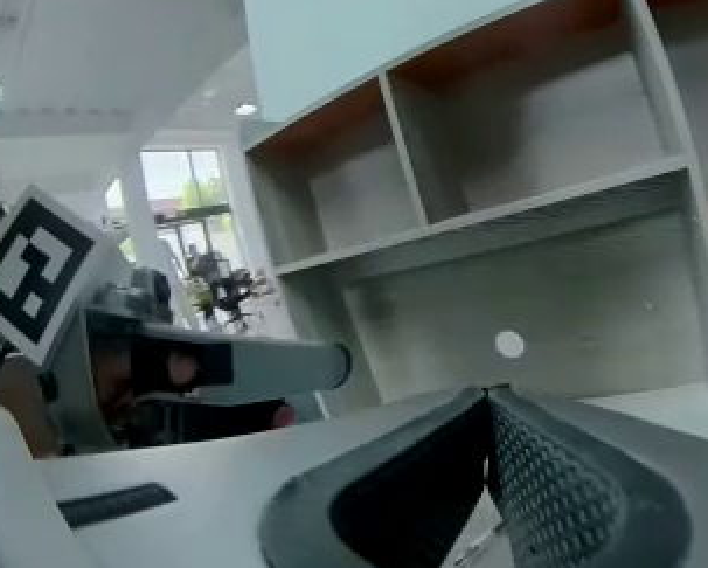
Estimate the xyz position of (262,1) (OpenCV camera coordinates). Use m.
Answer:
(-0.258, -0.611, 0.683)

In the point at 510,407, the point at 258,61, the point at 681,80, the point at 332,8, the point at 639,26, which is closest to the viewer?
the point at 510,407

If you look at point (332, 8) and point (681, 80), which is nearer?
point (681, 80)

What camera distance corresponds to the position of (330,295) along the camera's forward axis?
71.2 cm

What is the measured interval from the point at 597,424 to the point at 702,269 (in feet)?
1.206

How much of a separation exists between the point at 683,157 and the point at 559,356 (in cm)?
36.6

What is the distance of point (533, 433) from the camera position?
80mm

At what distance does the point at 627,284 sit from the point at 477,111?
0.343 meters

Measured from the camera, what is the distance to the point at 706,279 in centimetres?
25.3

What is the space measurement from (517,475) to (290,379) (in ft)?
0.415

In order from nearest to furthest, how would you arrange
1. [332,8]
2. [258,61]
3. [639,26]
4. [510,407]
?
[510,407] < [639,26] < [332,8] < [258,61]

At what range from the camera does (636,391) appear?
1.397 ft

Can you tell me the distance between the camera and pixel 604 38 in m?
0.307

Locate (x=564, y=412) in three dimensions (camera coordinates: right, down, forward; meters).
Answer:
(0.055, 0.038, 0.085)

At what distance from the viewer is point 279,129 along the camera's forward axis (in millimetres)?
542

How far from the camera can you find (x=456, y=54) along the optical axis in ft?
1.216

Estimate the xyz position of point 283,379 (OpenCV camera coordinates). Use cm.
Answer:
(-3.6, 4.8, 18.9)

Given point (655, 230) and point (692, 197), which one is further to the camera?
point (655, 230)

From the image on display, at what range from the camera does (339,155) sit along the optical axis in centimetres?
64.8

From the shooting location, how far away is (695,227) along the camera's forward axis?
24.9cm

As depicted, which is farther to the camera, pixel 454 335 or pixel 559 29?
pixel 454 335

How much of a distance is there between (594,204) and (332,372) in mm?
392

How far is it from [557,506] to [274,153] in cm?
67.2
